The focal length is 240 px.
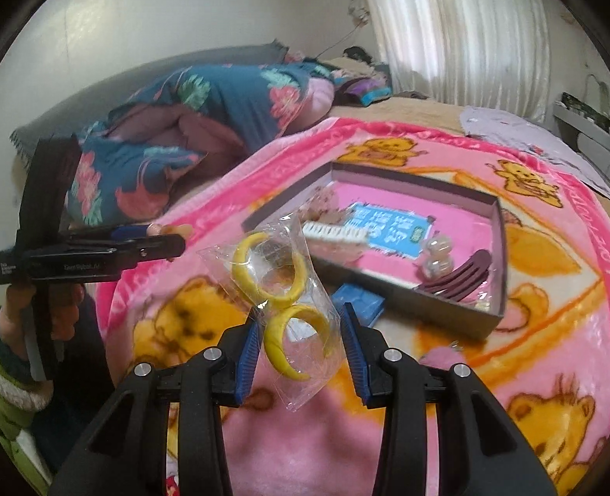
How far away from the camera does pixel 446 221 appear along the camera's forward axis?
0.30 metres

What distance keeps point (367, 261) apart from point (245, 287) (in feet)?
0.61

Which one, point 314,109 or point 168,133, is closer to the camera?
point 168,133

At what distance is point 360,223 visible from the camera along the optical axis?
1.034 feet

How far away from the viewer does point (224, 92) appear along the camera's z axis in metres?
0.47

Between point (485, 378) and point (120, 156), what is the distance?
856 mm

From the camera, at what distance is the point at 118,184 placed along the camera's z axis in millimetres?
454

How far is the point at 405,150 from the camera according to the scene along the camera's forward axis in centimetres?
51.7

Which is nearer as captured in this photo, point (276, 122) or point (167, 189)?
point (167, 189)

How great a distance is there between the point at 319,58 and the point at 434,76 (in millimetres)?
1269

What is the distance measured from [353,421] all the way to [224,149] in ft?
2.22

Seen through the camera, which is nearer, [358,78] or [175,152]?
[175,152]

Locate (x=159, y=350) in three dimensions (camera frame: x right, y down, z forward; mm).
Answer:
(-158, 110, 206)

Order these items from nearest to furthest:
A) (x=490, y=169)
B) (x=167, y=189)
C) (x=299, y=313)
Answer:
(x=299, y=313), (x=490, y=169), (x=167, y=189)

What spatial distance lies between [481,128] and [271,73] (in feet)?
2.55

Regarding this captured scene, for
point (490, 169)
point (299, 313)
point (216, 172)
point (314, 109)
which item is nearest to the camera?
point (299, 313)

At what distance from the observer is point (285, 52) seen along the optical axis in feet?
5.31

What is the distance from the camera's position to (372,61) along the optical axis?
2.00 meters

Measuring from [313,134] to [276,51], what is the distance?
167.7cm

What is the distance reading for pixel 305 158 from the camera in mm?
552

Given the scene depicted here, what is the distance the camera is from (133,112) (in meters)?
0.47

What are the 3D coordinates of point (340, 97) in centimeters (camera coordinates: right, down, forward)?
(20.1, -85.5, 115.2)

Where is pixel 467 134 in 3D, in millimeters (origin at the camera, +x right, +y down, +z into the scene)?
(559, -389, 610)
